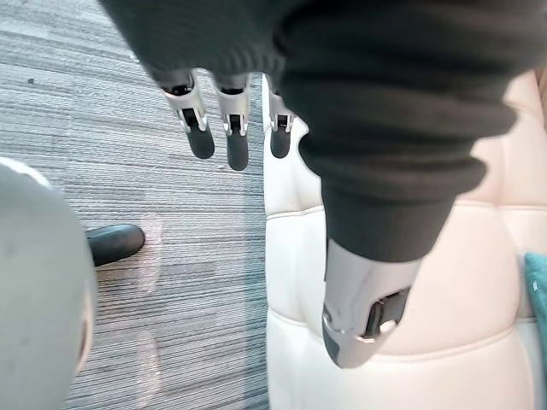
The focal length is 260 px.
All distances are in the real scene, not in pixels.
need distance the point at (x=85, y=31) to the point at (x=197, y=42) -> 71.3 centimetres.
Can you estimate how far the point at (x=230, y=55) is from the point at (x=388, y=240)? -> 6.2 centimetres.
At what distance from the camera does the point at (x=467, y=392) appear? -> 28.0 centimetres.
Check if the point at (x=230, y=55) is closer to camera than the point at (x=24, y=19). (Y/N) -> Y.
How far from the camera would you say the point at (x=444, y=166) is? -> 5.6 centimetres.
